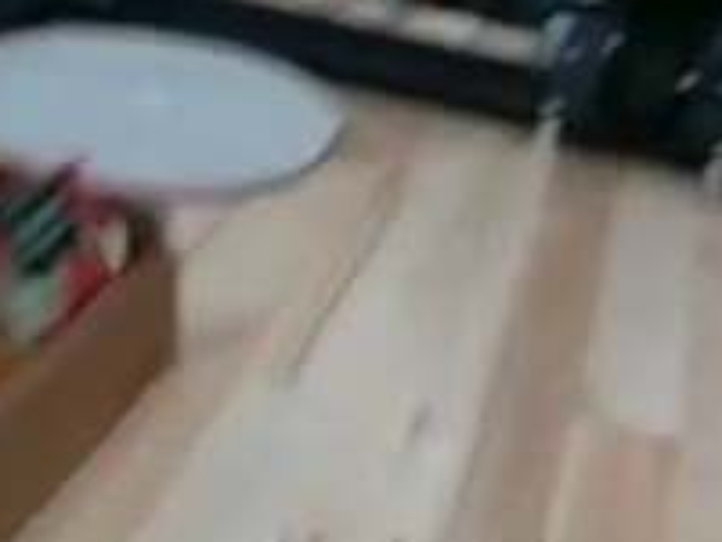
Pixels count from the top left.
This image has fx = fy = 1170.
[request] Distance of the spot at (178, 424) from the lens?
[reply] roughly 45.8 cm
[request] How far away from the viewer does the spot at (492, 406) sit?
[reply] roughly 48.5 cm
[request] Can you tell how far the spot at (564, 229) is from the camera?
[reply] roughly 63.2 cm
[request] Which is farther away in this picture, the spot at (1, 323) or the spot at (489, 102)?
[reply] the spot at (489, 102)
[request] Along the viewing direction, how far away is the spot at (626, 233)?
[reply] roughly 63.6 cm
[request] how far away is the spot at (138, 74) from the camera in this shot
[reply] roughly 71.6 cm
